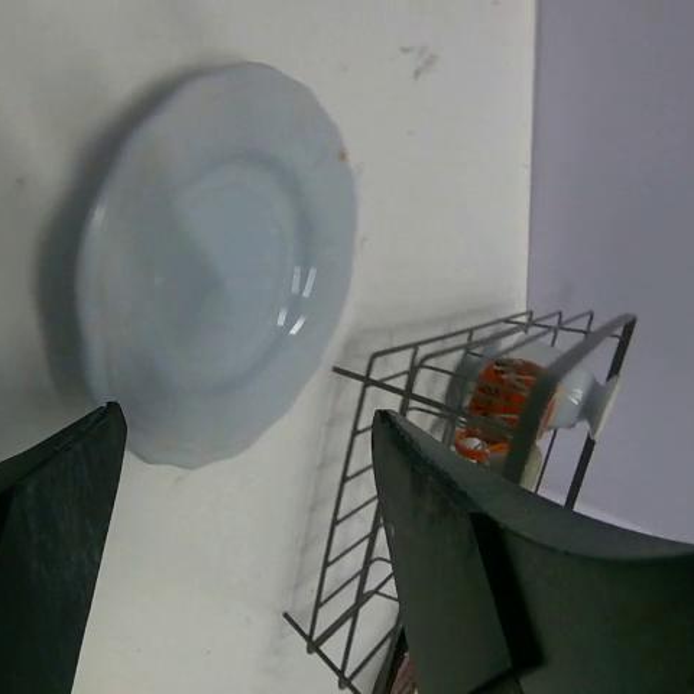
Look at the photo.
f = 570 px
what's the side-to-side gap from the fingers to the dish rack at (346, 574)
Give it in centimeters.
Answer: 6.7 cm right
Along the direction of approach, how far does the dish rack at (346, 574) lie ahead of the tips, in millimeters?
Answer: 68 mm
